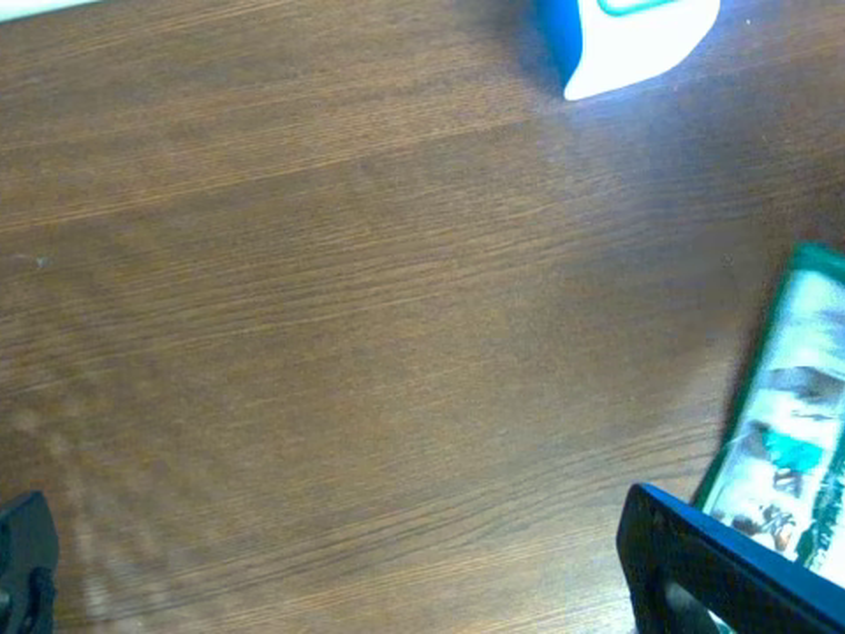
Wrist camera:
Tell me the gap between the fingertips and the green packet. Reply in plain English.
approx 0.435 metres
